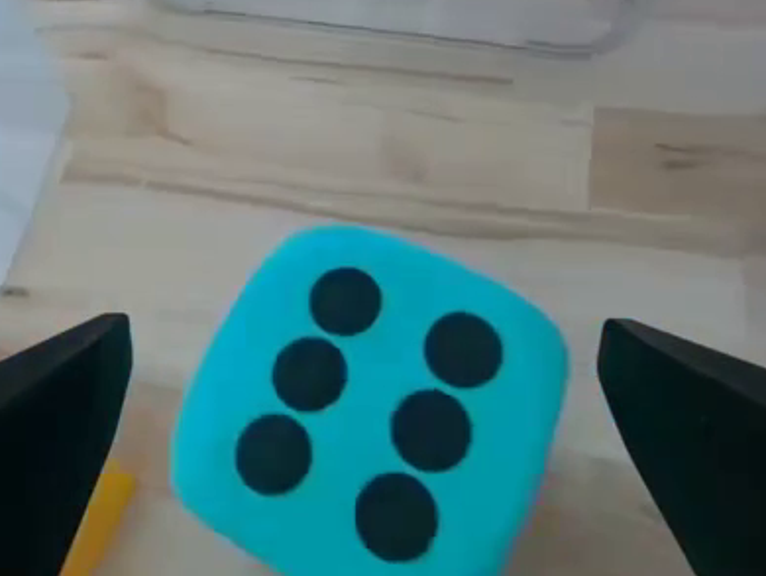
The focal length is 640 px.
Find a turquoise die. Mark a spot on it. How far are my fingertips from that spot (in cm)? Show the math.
Where the fingertips would meet: at (369, 341), depth ≈ 10.9 cm
Turquoise die: at (368, 423), depth ≈ 13.7 cm
Ahead = object depth - fingertip depth = 13.7 - 10.9 = 2.8 cm
Right of the fingertips ≈ 0.2 cm
Down from the fingertips ≈ 2.2 cm
Distance = √(ahead² + right² + down²) = √(2.8² + 0.2² + 2.2²) = 3.6 cm
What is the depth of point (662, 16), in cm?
26.5
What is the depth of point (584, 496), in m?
0.199
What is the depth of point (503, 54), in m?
0.270
